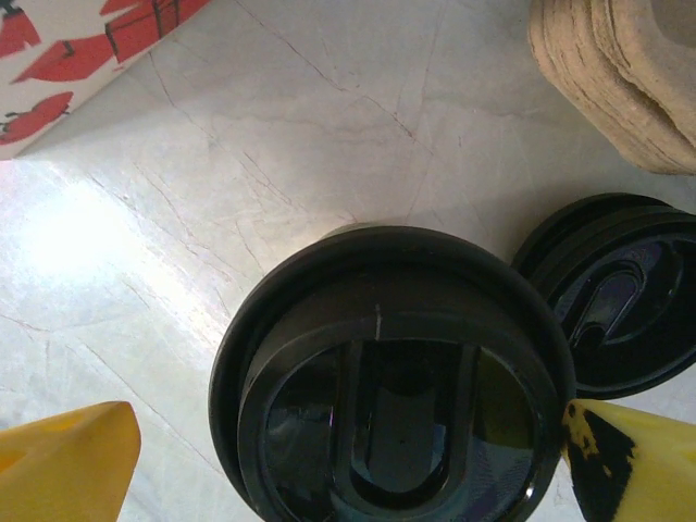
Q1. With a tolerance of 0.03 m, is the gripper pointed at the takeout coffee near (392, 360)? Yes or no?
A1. yes

